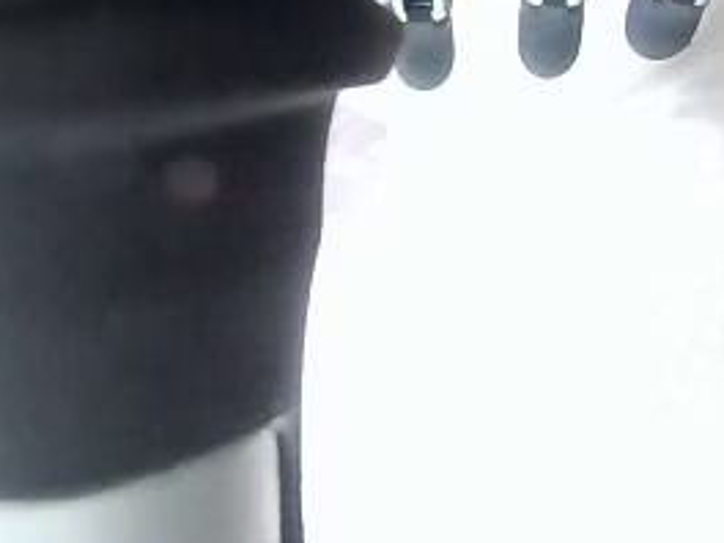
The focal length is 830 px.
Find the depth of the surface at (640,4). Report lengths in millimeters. 165 mm
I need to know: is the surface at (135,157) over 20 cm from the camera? no
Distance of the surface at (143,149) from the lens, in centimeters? 6.2 cm
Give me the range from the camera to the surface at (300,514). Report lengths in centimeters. 8.3 cm
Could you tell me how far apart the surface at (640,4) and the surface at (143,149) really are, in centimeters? 13.6 cm
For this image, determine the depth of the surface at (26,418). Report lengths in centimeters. 6.4 cm
